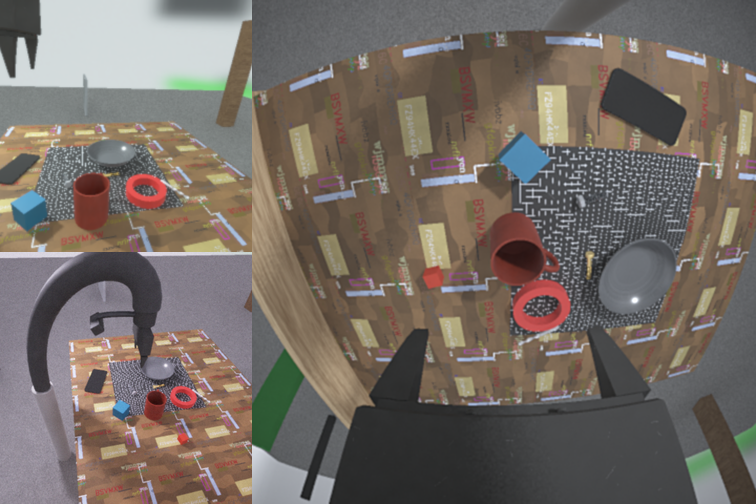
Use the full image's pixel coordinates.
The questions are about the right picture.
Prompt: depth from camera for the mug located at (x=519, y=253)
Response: 49.0 centimeters.

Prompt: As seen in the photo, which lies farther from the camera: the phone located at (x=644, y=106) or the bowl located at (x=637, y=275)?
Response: The bowl.

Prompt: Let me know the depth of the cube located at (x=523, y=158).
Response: 36.9 centimeters.

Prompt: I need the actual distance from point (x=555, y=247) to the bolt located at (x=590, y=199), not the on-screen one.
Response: 10.6 centimeters.

